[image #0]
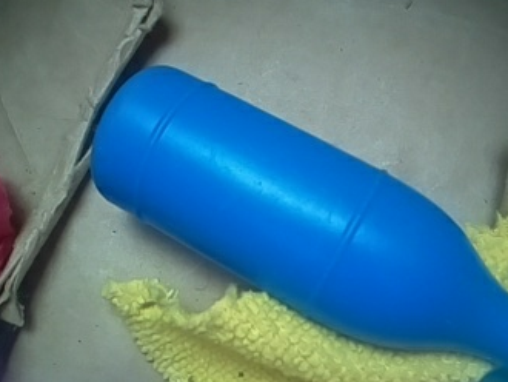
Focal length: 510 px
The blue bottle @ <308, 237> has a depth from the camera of 10.1 cm.
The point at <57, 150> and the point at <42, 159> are 0.5 cm apart.
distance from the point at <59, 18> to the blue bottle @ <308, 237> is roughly 10.5 cm
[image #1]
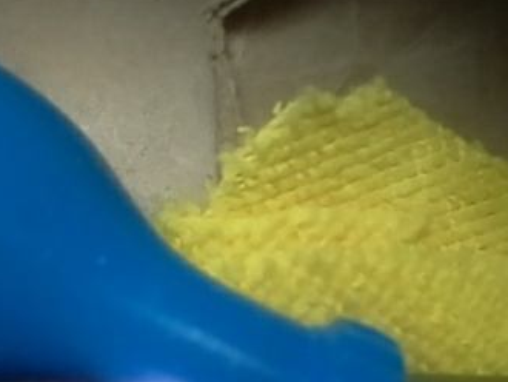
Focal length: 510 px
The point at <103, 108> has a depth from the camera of 7.3 cm.
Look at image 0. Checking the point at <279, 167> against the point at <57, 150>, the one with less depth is the point at <279, 167>.
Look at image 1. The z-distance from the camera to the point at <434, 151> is 7.4 cm.
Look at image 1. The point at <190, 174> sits 7.3 cm from the camera.
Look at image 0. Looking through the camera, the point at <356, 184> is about 10.4 cm away.
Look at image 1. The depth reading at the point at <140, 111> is 7.4 cm.
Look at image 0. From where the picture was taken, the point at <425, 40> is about 14.5 cm away.
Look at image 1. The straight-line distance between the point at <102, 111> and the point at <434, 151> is 4.8 cm.
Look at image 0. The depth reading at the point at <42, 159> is 14.1 cm.
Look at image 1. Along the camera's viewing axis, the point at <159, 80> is 7.5 cm out.
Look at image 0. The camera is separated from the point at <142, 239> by 13.4 cm.
